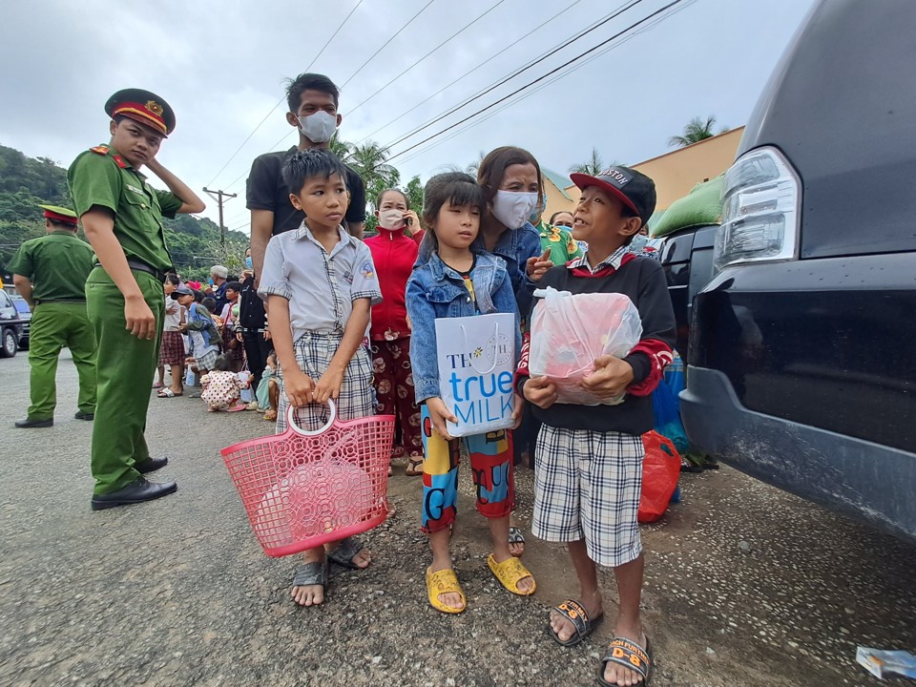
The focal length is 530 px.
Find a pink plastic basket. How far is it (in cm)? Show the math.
Pixel: (314, 481)
Opposite edges: (245, 506), (390, 454)
Apparent size = sqrt((390 - 245)**2 + (506 - 454)**2) = 154 px
Real size ~ 37.2 cm
Distance from the camera = focal length * real size / apparent size = 530 * 37.2 / 154 = 128.0 cm
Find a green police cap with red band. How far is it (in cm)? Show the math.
Pixel: (142, 109)
Opposite edges: (110, 97), (174, 120)
Apparent size = sqrt((174 - 110)**2 + (120 - 97)**2) = 68 px
Real size ~ 24.5 cm
Distance from the camera = focal length * real size / apparent size = 530 * 24.5 / 68 = 191.0 cm
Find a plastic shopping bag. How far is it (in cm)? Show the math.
Pixel: (477, 371)
Opposite edges: (475, 315), (479, 433)
Apparent size = sqrt((479 - 475)**2 + (433 - 315)**2) = 118 px
Real size ~ 29.5 cm
Distance from the camera = focal length * real size / apparent size = 530 * 29.5 / 118 = 132.5 cm
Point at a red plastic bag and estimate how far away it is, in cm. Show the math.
Pixel: (657, 476)
Opposite edges: (653, 521), (662, 436)
Apparent size = sqrt((662 - 653)**2 + (521 - 436)**2) = 85 px
Real size ~ 27.0 cm
Distance from the camera = focal length * real size / apparent size = 530 * 27.0 / 85 = 168.4 cm
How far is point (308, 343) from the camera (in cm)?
146.6
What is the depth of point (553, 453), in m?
1.240
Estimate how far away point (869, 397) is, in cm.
92.9
